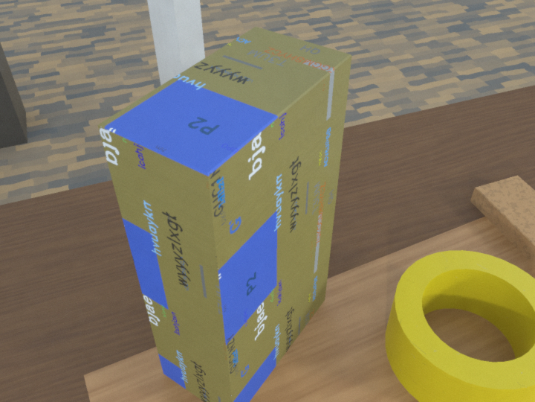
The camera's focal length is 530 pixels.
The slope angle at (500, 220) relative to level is 90°.
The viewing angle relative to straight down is 48°.
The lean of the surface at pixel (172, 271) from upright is 0°.
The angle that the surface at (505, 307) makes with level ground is 90°.
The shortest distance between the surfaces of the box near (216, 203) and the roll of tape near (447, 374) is 2.0 inches.
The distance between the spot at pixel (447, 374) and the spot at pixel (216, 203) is 7.8 inches.
